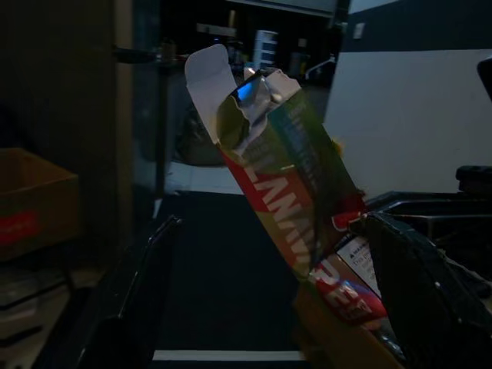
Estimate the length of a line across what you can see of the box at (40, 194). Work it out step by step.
Real size: about 24.4 cm
Edges: (40, 157), (40, 247)
Apparent size = 247 - 157 = 90 px
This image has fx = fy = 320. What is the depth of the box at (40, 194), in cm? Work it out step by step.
Depth = focal length * real size / apparent size = 320 * 24.4 / 90 = 86.8 cm
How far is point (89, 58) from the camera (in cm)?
91.2
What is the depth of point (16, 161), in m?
0.875
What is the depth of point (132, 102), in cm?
99.2
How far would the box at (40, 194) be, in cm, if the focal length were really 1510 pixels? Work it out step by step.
Depth = focal length * real size / apparent size = 1510 * 24.4 / 90 = 409.4 cm
